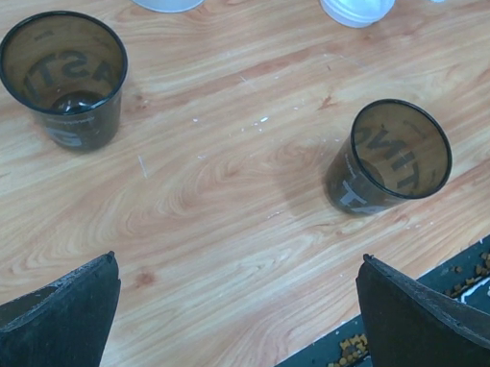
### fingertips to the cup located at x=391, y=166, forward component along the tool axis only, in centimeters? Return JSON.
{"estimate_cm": 21.3}

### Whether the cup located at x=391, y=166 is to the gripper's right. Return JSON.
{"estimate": true}

